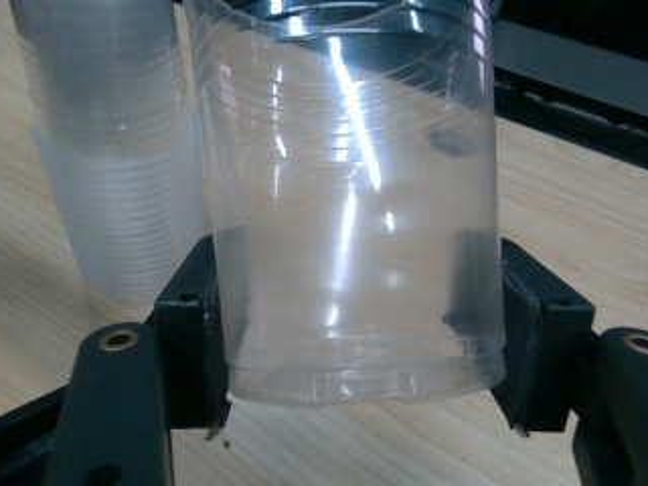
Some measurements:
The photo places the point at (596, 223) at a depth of 35 cm.
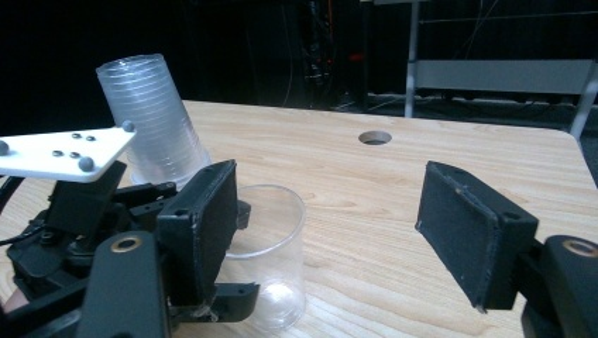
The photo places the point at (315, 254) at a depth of 29 cm.
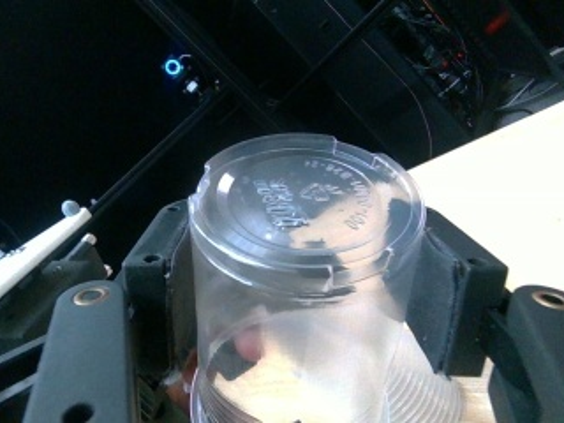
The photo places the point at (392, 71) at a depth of 143 cm.
